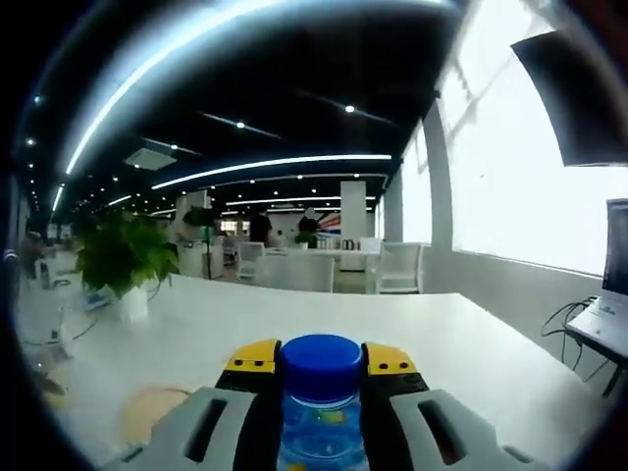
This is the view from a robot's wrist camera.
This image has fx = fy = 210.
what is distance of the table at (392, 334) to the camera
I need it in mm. 514 mm
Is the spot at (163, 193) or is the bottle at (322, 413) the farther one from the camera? the spot at (163, 193)
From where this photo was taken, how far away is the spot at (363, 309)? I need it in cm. 72.9 cm
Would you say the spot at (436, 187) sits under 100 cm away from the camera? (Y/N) N
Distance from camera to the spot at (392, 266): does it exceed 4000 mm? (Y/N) N
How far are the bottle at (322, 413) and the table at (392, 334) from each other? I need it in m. 0.514 m
